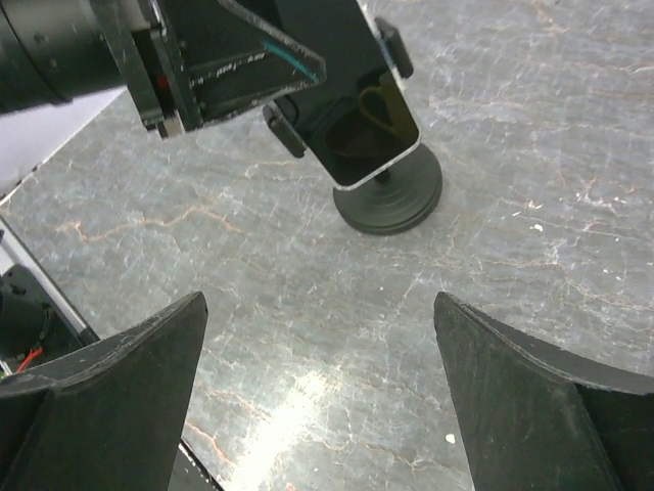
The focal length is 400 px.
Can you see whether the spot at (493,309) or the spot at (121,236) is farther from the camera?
spot at (121,236)

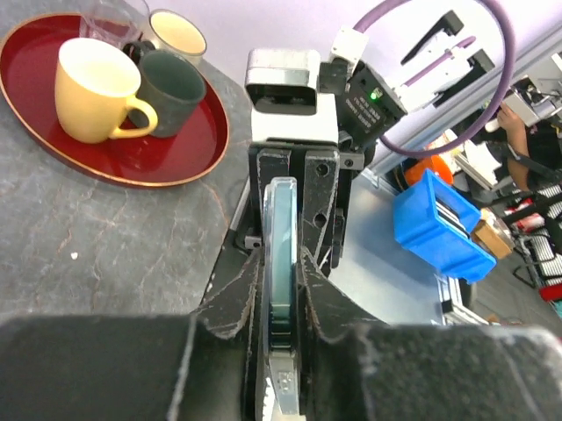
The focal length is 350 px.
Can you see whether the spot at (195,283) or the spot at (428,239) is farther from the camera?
spot at (428,239)

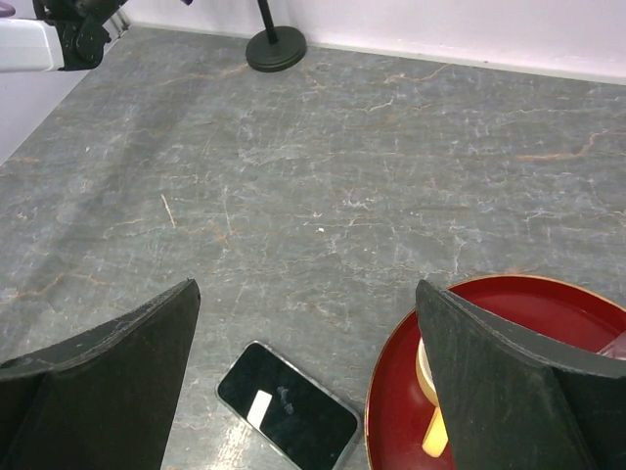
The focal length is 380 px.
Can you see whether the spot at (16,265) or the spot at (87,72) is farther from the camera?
spot at (87,72)

